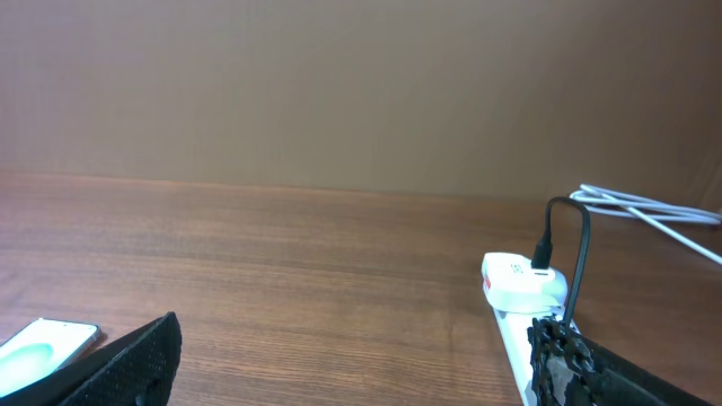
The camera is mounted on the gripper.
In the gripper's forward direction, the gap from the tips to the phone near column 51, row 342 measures 16.2 centimeters.
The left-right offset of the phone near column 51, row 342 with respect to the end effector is 26.7 centimeters left.
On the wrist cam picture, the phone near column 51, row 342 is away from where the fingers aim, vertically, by 17.0 centimeters down.
